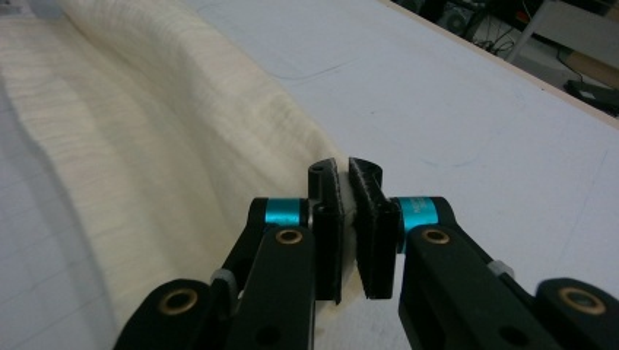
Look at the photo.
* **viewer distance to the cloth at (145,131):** 19.0 centimetres
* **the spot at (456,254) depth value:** 6.3 centimetres
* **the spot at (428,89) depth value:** 27.6 centimetres
